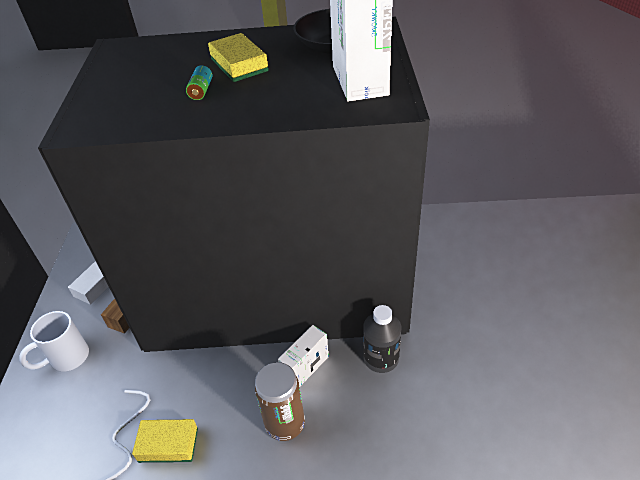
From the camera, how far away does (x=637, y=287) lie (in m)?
1.066

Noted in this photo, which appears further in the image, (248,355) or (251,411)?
(248,355)

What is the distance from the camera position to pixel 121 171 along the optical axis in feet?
2.398

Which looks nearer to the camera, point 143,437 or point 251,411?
point 143,437

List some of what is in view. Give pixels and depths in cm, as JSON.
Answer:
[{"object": "sponge", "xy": [238, 57], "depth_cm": 79.0}, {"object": "cube", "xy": [115, 318], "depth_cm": 103.5}]

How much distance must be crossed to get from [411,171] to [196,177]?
0.291m

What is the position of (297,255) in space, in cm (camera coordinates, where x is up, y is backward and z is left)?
(-2.4, -85.9, 3.5)

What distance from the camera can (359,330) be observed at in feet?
3.303

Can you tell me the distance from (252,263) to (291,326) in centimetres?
17.8

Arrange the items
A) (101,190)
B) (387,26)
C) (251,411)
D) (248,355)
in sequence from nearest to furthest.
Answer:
(387,26) < (101,190) < (251,411) < (248,355)

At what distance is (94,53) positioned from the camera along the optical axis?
885 millimetres

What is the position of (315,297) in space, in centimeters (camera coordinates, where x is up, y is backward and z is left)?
(-9.7, -93.4, 0.8)

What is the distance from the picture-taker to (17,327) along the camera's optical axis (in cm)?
130.1

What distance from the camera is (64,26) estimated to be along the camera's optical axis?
3233mm

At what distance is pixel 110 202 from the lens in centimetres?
76.8

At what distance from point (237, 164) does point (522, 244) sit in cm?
69.8

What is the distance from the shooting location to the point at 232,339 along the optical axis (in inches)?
39.77

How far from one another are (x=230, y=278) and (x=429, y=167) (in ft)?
5.240
